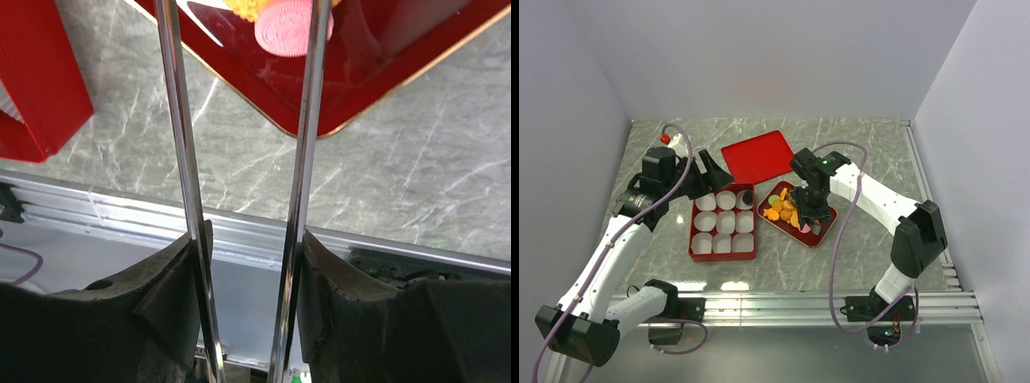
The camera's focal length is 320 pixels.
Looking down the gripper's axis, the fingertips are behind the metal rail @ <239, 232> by 4.5in.
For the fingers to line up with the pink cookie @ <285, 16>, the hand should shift 0.7in right.
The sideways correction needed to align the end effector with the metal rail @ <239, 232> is 0.8in left.
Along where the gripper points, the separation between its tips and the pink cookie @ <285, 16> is 3.9in.
